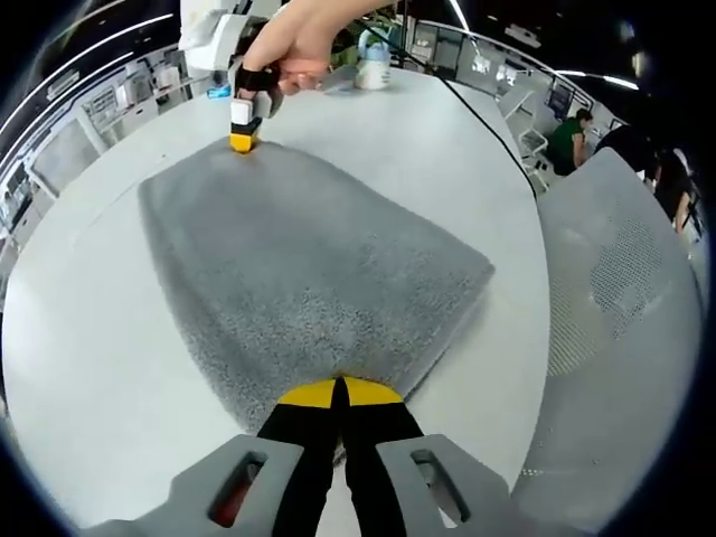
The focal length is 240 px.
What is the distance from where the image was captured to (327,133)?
0.305 meters

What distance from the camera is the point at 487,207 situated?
228mm

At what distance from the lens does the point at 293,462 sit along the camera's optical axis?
4.9 cm

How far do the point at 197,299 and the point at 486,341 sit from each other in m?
0.196

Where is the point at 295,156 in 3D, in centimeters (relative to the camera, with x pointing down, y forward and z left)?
(-12.0, 22.1, 5.6)

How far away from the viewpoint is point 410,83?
0.716 m

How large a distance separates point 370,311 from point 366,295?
0.010 meters

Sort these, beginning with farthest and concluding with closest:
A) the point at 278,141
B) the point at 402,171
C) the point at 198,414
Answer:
1. the point at 278,141
2. the point at 402,171
3. the point at 198,414

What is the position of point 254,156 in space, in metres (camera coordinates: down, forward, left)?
(-0.126, 0.222, 0.104)

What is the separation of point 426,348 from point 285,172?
0.189 metres

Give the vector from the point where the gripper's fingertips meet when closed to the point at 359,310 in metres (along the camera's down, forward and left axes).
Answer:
(-0.029, 0.006, -0.008)

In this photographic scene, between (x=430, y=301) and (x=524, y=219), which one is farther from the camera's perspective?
(x=524, y=219)

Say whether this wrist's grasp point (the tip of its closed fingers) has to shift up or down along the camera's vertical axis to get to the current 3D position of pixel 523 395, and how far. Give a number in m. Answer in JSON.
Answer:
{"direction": "down", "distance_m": 0.036}

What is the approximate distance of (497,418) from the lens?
0.109 metres

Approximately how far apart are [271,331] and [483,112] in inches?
34.75

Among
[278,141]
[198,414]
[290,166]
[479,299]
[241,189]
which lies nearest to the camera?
[198,414]

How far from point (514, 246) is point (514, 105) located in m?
1.044

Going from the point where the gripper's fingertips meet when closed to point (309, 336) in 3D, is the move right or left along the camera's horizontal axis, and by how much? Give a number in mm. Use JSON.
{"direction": "left", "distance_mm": 19}

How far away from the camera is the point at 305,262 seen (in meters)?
0.150

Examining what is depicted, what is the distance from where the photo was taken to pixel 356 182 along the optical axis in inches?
7.82

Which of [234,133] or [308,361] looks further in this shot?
[234,133]

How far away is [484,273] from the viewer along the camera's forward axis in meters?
0.143

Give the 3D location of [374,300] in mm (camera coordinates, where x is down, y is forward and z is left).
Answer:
(16, 134, -14)

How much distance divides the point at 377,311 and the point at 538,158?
2.636 m

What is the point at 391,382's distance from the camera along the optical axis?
0.354ft

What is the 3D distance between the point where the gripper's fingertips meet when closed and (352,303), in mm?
34

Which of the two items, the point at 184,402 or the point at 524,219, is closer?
the point at 184,402
